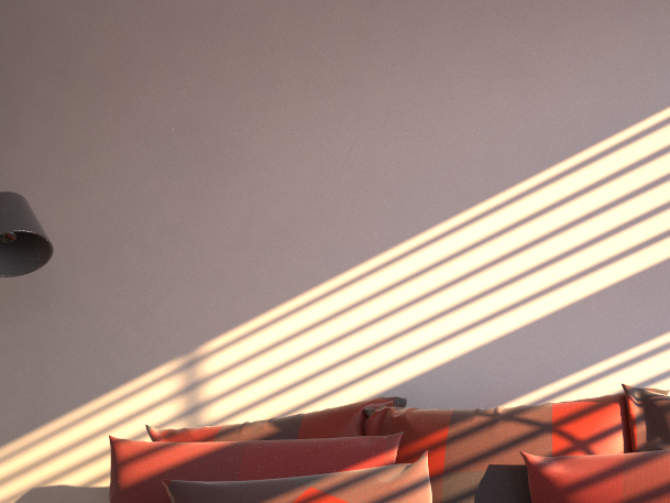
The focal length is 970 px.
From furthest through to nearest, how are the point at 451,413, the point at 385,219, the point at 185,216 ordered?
the point at 185,216
the point at 385,219
the point at 451,413

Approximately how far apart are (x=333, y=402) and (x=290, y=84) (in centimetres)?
94

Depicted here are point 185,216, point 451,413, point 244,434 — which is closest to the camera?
point 451,413

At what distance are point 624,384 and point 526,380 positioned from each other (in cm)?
32

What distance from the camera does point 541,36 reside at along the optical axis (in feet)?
8.76

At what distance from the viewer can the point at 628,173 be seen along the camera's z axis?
101 inches

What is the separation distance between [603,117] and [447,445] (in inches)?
38.2

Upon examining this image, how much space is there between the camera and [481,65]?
8.94 ft

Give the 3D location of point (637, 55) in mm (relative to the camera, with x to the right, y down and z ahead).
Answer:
(790, -509, 2576)

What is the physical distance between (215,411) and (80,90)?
3.66 ft

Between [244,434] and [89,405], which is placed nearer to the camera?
[244,434]

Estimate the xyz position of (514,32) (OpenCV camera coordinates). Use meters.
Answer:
(0.49, -0.59, 2.70)

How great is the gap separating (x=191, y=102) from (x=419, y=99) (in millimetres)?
724

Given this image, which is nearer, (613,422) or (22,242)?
(613,422)

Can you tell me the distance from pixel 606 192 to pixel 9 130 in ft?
6.34

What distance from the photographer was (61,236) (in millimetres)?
3178

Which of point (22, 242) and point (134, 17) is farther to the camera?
point (134, 17)

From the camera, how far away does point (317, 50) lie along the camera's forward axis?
291 cm

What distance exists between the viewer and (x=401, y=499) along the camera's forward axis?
210 cm

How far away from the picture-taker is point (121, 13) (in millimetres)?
3159

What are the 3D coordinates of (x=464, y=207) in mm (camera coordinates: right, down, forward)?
(359, -121, 2706)

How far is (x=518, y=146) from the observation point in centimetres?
267

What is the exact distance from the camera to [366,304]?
9.14ft
